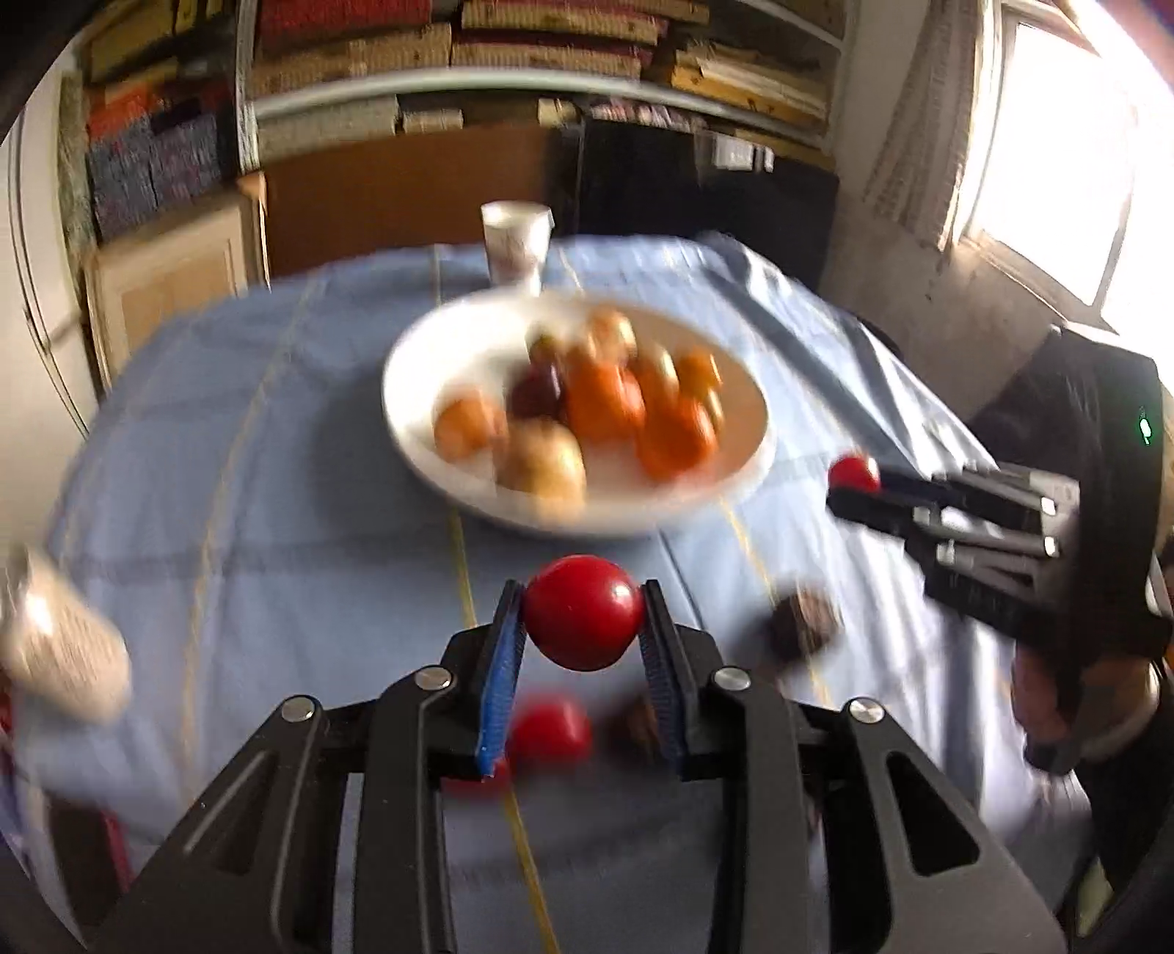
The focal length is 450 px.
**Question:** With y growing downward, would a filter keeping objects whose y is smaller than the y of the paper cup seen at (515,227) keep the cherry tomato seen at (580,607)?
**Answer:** no

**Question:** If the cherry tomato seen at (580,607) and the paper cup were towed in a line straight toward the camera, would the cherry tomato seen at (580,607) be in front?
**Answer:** yes

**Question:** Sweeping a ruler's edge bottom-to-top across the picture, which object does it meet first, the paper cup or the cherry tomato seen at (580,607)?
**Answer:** the cherry tomato

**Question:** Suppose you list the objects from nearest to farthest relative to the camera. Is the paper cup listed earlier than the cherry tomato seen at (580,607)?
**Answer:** no

